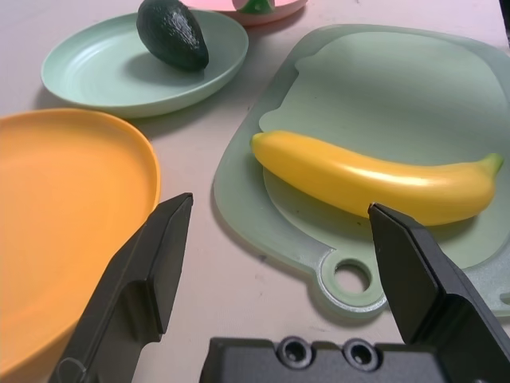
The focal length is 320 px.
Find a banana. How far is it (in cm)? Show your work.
Location: (374, 179)
Opposite edges: (266, 168), (494, 193)
Apparent size = sqrt((494 - 266)**2 + (193 - 168)**2) = 229 px
Real size ~ 13.1 cm
Distance = focal length * real size / apparent size = 320 * 13.1 / 229 = 18.3 cm
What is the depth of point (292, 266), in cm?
17.7
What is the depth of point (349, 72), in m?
0.306
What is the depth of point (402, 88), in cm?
28.2
